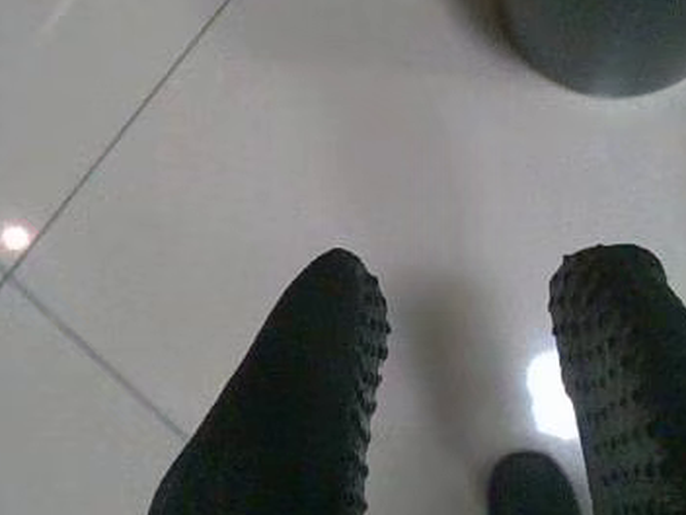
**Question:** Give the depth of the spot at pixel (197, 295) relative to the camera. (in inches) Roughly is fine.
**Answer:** It's about 25in away.

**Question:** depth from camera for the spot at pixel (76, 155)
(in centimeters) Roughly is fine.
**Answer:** Estimated at 67cm.

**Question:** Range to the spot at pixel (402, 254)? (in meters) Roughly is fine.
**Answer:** 0.61m.

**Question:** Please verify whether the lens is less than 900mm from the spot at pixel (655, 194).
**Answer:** yep

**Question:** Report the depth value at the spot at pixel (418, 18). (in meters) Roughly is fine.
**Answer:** I'd estimate 0.63m.

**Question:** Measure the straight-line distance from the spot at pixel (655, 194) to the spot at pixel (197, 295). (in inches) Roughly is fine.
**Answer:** Just about 14in.

